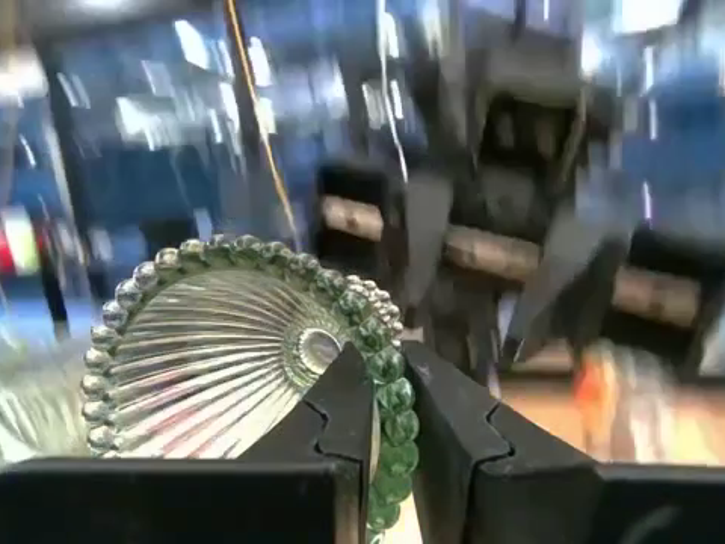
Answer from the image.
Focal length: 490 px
Depth of pixel (x=162, y=192) from the viewer? Answer: 328.0 centimetres
quick check: pixel (x=468, y=147) or pixel (x=713, y=377) closer to cam? Answer: pixel (x=468, y=147)
Which is nearer in depth, pixel (x=568, y=139) or pixel (x=183, y=30)? Answer: pixel (x=568, y=139)
I need to know if pixel (x=579, y=519) is closer than 2.3 centimetres to the camera. Return a boolean. Answer: false
Using depth, how far is pixel (x=183, y=30) from pixel (x=579, y=519)? Answer: 351.4 centimetres
What's the z-distance of pixel (x=488, y=437) from the camera? Answer: 6.5 centimetres
Estimate the real-world distance between pixel (x=568, y=139) and pixel (x=468, y=147). Answer: 4.5 centimetres
